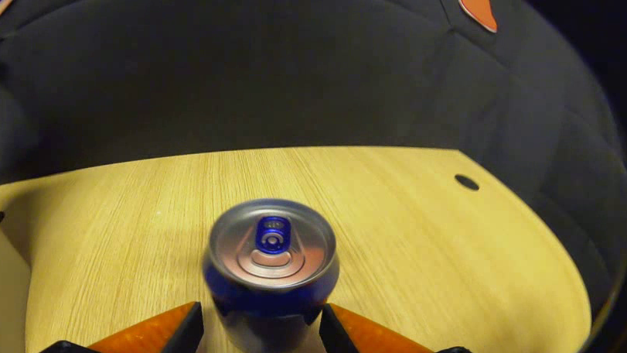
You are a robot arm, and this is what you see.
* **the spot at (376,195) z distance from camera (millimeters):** 322
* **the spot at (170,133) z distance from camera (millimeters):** 347
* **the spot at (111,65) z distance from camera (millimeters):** 242
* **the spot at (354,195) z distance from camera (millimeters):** 318
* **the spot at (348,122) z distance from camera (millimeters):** 441
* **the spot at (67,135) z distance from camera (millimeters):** 260
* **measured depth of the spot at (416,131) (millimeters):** 478
